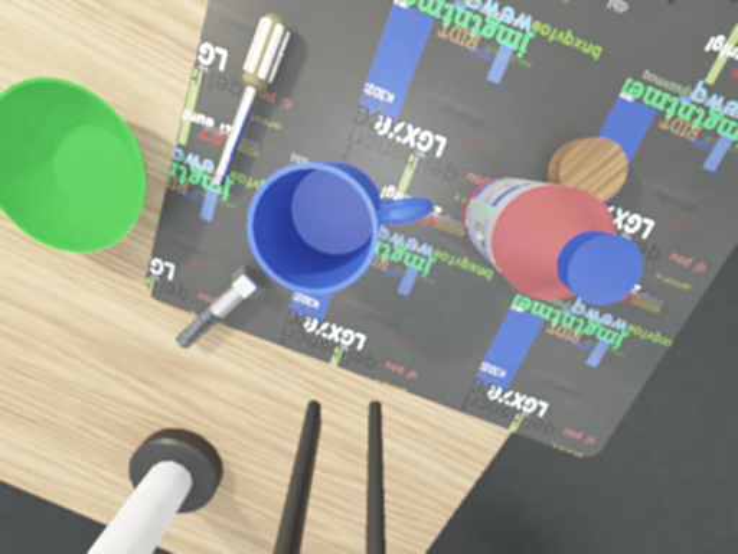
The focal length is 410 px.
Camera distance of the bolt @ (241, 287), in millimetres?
Its depth is about 340mm.
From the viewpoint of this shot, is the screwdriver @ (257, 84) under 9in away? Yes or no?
no
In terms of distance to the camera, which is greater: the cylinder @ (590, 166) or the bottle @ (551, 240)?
The cylinder lies farther out.
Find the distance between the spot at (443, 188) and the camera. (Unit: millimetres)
It's about 333mm away.
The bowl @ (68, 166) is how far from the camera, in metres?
Depth: 0.342m.
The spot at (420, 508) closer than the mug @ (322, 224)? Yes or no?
no
